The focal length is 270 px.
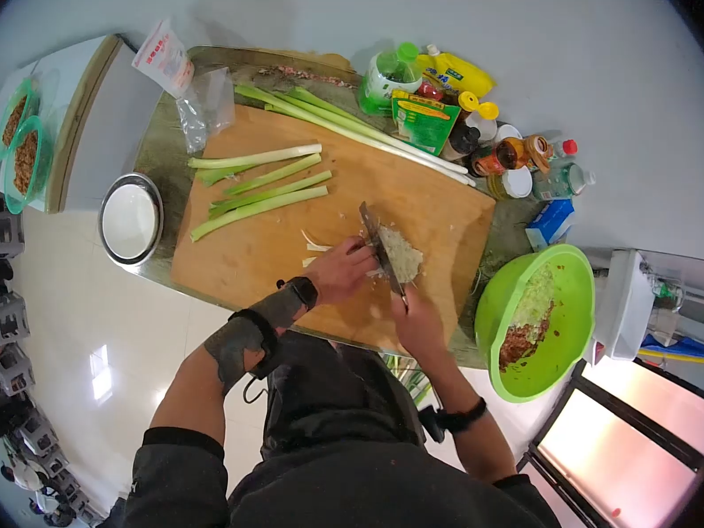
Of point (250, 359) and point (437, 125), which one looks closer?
point (250, 359)

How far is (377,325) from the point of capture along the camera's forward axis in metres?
0.578

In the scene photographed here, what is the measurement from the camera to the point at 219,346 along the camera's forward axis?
11.54 inches

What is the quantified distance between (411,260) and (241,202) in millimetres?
357

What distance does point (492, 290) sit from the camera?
537mm

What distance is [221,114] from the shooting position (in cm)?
46.9

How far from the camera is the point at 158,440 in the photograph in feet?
0.591

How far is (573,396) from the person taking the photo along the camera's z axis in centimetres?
157.6

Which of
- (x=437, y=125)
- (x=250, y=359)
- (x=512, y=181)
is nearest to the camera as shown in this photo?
(x=250, y=359)

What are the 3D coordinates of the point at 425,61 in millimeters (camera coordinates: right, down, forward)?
(136, -360, 380)

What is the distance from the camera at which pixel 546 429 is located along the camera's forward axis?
63.52 inches

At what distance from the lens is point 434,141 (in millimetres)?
488

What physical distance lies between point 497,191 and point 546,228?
6.45 inches

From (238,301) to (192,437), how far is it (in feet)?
1.154

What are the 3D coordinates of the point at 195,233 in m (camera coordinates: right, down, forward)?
(-0.318, -0.061, 0.489)

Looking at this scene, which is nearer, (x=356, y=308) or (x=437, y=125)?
(x=437, y=125)

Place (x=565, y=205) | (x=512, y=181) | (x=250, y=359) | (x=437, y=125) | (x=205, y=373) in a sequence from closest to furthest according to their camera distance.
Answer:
(x=205, y=373) < (x=250, y=359) < (x=437, y=125) < (x=512, y=181) < (x=565, y=205)

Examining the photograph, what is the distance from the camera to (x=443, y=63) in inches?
14.52

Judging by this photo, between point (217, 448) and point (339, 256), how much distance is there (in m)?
0.366

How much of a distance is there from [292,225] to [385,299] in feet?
0.794

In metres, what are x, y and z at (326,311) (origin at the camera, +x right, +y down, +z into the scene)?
(-0.051, 0.097, 0.549)

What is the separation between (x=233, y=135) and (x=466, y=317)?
2.185 feet

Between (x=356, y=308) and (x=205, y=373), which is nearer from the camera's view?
(x=205, y=373)
